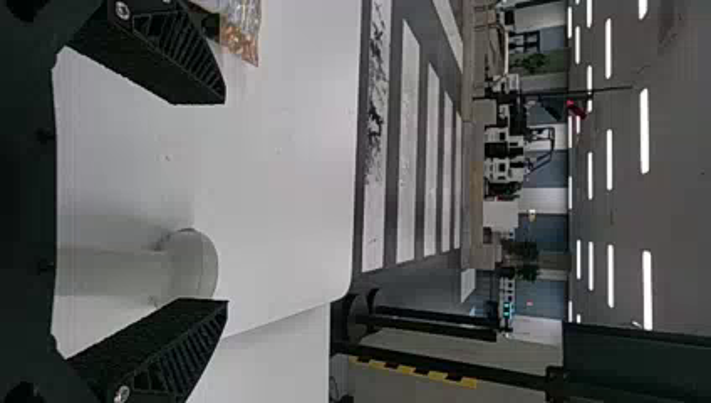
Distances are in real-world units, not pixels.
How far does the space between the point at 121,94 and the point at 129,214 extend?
3.65 inches

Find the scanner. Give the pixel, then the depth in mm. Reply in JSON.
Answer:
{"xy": [197, 266], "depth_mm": 248}

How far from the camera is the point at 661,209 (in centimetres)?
474.4

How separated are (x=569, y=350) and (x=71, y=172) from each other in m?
1.531

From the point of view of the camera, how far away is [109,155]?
0.892 feet

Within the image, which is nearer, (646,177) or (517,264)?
(646,177)

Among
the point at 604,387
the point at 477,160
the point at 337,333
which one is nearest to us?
the point at 604,387

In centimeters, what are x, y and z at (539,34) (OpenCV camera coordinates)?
(668.0, -621.7, 1358.1)

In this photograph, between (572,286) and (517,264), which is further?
(517,264)

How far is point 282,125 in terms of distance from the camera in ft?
1.524

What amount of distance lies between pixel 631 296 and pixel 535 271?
8178 mm

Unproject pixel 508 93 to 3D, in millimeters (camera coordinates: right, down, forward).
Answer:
(3369, -2436, 8282)

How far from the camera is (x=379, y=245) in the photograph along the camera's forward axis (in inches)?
112.49

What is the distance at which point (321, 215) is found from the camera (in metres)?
0.554

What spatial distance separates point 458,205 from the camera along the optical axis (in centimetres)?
620.4

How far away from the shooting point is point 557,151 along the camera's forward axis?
45.729ft

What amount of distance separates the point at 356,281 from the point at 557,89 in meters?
14.014

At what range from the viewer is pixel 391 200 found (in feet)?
10.137
